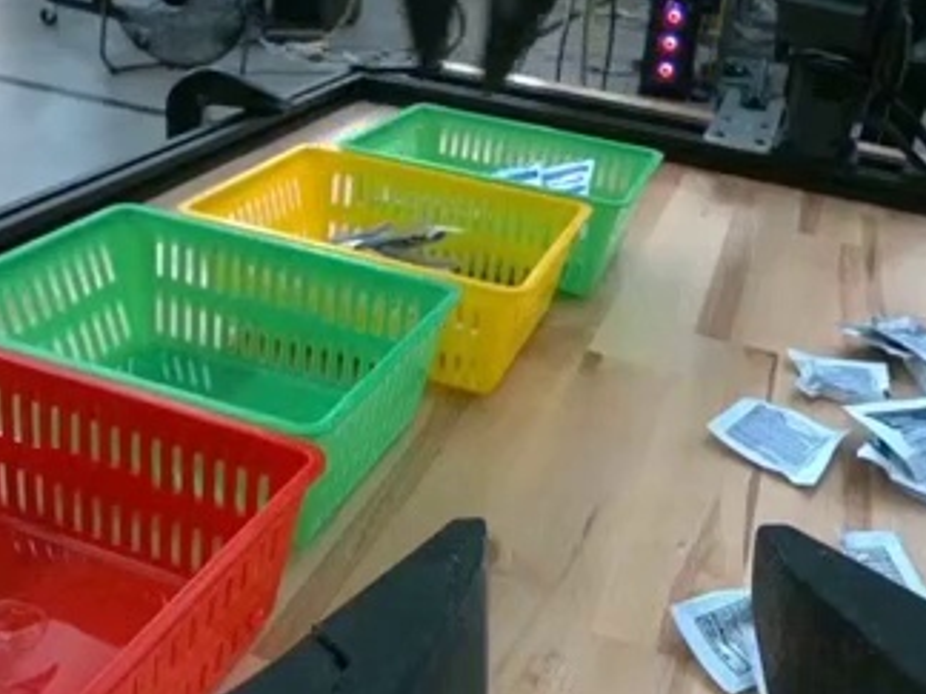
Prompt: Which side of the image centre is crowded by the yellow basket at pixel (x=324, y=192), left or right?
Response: left

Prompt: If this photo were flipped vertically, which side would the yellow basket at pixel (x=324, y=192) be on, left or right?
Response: left

